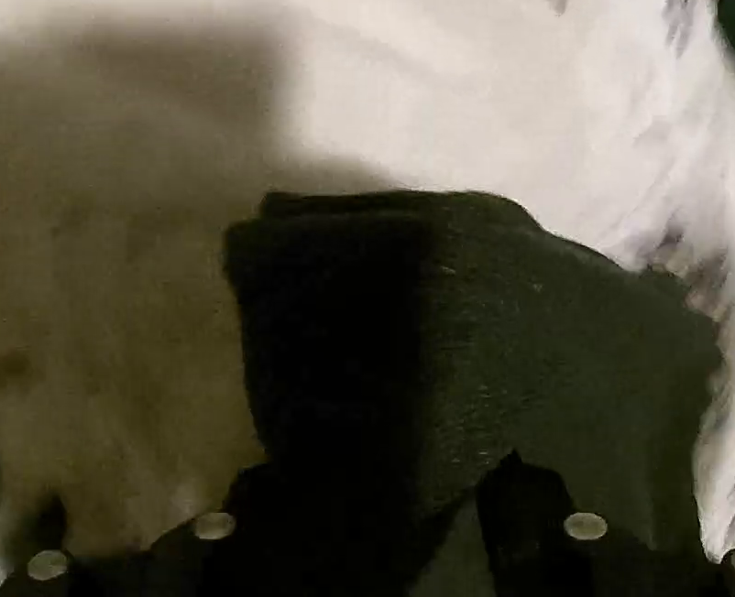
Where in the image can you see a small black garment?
(445,345)

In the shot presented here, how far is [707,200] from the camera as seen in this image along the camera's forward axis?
37.8cm

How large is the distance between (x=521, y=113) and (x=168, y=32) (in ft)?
0.494

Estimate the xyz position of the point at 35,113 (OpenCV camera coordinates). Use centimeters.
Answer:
(-7.8, -4.1, 10.9)

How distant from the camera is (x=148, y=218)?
13.0cm

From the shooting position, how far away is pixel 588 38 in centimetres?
25.9

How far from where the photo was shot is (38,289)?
0.114 metres

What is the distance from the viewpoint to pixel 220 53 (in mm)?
137

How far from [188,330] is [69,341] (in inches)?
1.24

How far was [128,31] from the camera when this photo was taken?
0.395ft

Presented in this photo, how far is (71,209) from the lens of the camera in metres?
0.117

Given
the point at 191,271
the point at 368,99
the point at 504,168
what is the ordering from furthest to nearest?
1. the point at 504,168
2. the point at 368,99
3. the point at 191,271

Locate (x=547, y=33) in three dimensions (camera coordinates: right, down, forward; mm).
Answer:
(84, -125, 234)

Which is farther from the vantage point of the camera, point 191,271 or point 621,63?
point 621,63

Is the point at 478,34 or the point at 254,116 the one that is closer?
the point at 254,116

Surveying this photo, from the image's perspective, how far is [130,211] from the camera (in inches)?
4.99

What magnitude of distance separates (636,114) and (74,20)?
29.9 cm

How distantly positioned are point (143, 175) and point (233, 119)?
0.029 metres
